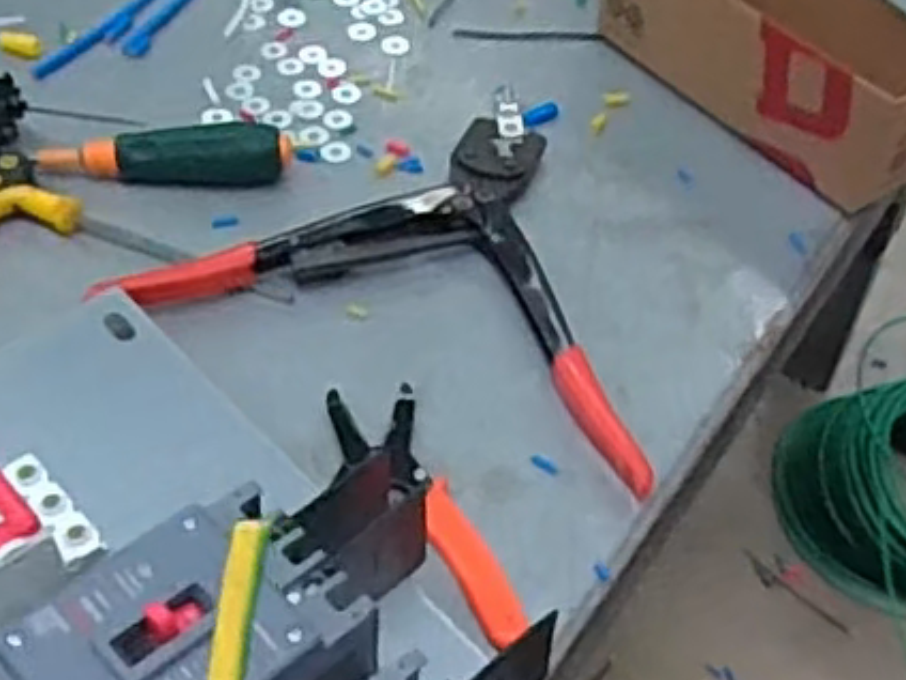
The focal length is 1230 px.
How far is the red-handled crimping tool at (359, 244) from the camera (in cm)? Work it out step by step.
Opposite edges: (111, 280), (652, 492)
Actual size across the view: about 30.4 cm
Apparent size = sqrt((652 - 111)^2 + (492 - 280)^2) = 581 px
Depth = focal length * actual size / apparent size = 1230 * 30.4 / 581 = 64.4 cm
